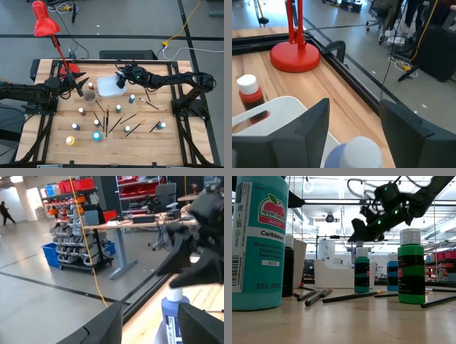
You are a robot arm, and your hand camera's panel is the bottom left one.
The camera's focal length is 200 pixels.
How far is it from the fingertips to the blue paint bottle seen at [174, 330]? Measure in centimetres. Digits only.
25.3
